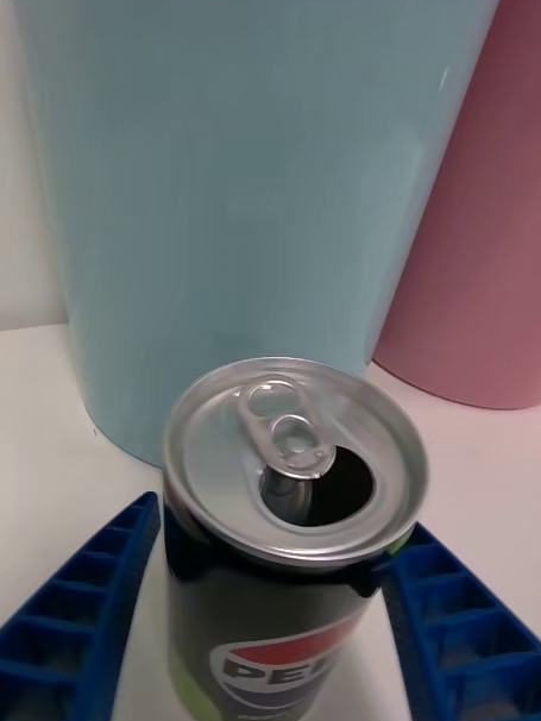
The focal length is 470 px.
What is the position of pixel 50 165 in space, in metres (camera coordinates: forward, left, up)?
(0.157, 0.074, 0.066)

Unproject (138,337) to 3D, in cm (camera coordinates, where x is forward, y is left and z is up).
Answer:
(16.9, 4.8, 0.8)

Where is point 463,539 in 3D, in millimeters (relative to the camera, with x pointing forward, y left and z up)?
(198, -82, -76)

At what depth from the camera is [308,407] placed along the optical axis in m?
0.100

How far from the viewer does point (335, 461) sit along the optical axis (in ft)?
0.300

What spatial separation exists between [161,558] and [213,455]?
10.9 centimetres

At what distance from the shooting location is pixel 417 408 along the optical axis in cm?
26.5

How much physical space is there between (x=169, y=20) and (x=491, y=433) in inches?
9.34

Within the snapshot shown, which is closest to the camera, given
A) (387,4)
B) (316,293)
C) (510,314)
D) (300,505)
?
(300,505)

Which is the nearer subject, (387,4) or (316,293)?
(387,4)

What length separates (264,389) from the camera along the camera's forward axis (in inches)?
4.05

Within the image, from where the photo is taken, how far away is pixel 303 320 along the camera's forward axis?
0.536ft

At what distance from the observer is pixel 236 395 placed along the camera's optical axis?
10.0cm

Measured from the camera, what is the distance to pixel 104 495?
193 millimetres

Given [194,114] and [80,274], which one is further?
[80,274]

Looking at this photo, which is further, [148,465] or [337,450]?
[148,465]

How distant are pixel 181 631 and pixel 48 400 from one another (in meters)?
0.160

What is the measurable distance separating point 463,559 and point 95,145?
0.201 m

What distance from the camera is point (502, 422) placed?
0.864 ft

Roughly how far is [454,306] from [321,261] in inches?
4.58

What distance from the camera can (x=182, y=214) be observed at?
138 mm

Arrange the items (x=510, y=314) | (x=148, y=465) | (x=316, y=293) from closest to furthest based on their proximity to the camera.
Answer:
1. (x=316, y=293)
2. (x=148, y=465)
3. (x=510, y=314)

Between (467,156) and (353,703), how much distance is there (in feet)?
0.700
